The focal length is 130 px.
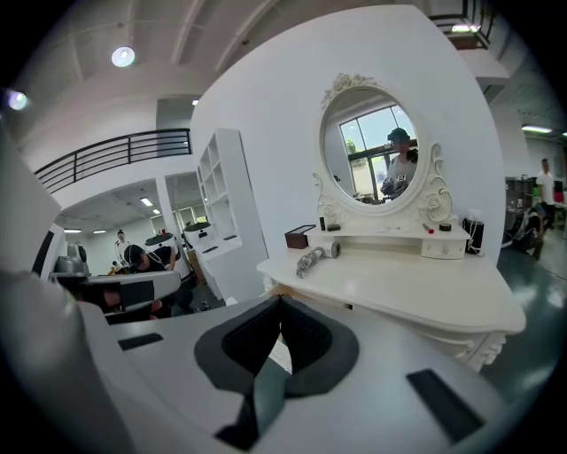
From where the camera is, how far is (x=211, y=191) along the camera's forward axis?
159.3 centimetres

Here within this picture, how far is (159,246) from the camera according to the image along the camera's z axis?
168.9cm

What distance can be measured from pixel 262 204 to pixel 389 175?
0.996 m

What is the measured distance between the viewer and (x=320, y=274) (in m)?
0.484

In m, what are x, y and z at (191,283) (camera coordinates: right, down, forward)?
(-1.604, 0.923, 2.012)

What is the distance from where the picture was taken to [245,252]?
1.239 m

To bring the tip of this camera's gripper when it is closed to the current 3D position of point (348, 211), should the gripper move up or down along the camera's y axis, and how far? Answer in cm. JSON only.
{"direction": "up", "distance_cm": 15.4}

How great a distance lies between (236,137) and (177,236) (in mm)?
2456

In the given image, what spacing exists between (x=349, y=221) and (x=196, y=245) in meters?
2.451

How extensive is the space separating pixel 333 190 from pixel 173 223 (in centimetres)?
321.1

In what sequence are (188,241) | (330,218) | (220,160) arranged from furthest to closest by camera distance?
(188,241), (220,160), (330,218)

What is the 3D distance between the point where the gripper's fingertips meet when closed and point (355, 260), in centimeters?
50.5

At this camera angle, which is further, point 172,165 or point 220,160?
point 172,165

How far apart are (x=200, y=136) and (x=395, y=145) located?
2.985 m

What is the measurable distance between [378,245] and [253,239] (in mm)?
1050

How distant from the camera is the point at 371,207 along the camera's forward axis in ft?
1.817

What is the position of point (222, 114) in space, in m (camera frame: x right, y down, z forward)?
(-0.747, -1.450, 1.277)

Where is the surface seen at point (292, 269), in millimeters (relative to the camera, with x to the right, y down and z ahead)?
(44, 167, 574)

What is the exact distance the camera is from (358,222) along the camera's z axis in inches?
24.46

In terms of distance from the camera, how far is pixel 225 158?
1.080 metres

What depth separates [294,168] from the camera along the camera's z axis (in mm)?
840

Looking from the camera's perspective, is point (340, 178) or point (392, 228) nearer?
point (392, 228)

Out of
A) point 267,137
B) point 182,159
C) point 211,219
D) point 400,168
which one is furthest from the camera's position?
point 182,159

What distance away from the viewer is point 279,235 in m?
1.182

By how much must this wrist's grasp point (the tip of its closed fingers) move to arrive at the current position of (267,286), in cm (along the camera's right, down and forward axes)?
(-7.2, 24.8, 58.3)

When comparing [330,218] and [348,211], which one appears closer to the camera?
[348,211]

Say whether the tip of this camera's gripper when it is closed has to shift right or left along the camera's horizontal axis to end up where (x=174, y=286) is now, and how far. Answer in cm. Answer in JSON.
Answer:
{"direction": "left", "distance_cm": 12.4}
